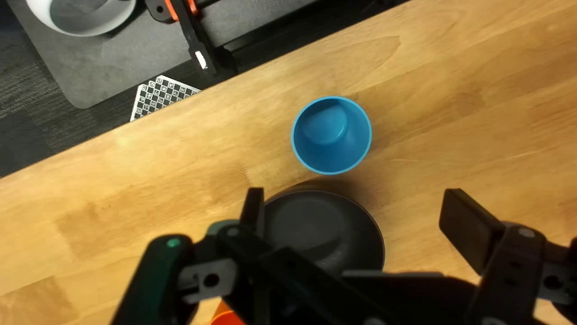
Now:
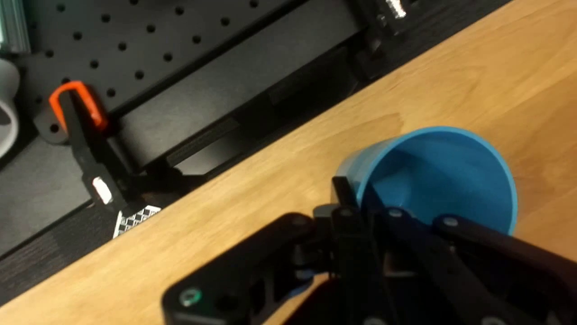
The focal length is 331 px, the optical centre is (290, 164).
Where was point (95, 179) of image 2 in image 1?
[197, 52]
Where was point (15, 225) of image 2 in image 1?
[127, 75]
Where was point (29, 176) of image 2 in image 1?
[138, 41]
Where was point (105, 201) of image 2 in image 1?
[202, 67]
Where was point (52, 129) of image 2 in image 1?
[158, 9]
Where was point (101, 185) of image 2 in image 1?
[200, 56]
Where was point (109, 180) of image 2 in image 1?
[205, 54]
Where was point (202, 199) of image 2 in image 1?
[256, 76]
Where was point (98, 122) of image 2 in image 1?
[194, 10]
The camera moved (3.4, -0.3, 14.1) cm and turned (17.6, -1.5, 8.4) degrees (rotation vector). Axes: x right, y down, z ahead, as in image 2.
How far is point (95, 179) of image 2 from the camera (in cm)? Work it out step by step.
In image 1: (197, 52)
Lens distortion: small
Corrected for the turn = (197, 52) rotated by (-17.6, 1.5, -8.4) degrees = (203, 171)
Disparity in x = 203 − 95 = 108 px
Pixels from centre = 203 − 290 = -87 px
Depth = (focal length × move right − pixels from centre × move ahead) / disparity = (331 × 3.4 − (-87) × 14.1) / 108 = (1125.4 − (-1226.7)) / 108 = 2352.1 / 108 = 21.8 cm
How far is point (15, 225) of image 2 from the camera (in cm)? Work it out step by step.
In image 1: (127, 75)
Lens distortion: small
Corrected for the turn = (127, 75) rotated by (-17.6, 1.5, -8.4) degrees = (138, 202)
Disparity in x = 138 − 15 = 123 px
Pixels from centre = 138 − 290 = -152 px
Depth = (focal length × move right − pixels from centre × move ahead) / disparity = (331 × 3.4 − (-152) × 14.1) / 123 = (1125.4 − (-2143.2)) / 123 = 3268.6 / 123 = 26.6 cm
